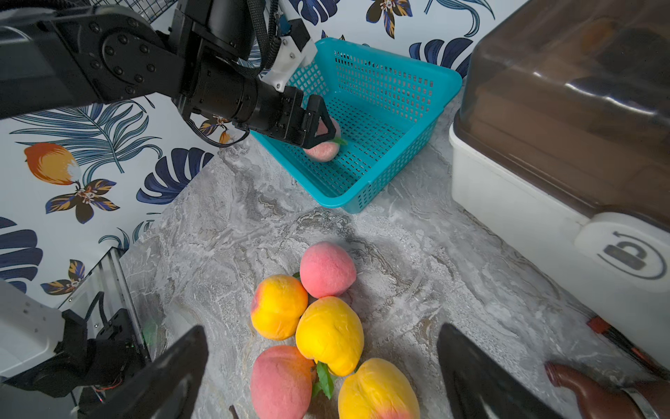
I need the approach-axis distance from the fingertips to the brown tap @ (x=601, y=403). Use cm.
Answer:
5.0
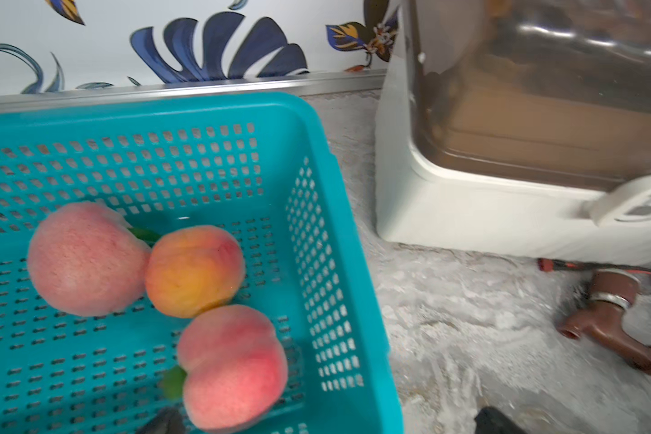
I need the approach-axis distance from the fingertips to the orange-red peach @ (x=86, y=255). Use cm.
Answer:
12.1
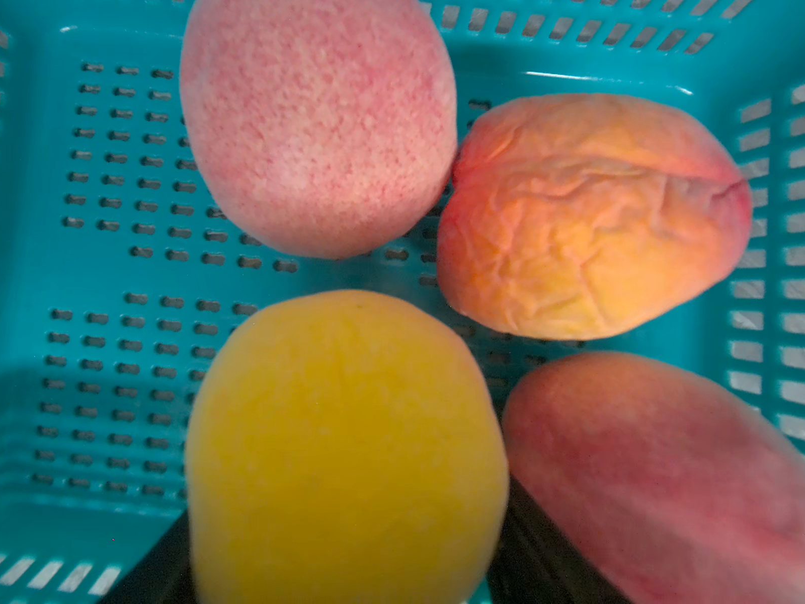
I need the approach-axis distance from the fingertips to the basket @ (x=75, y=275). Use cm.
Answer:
6.4
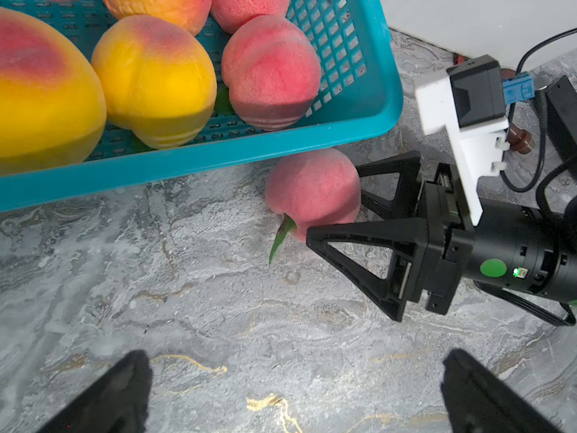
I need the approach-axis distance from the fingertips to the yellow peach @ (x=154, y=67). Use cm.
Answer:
13.7
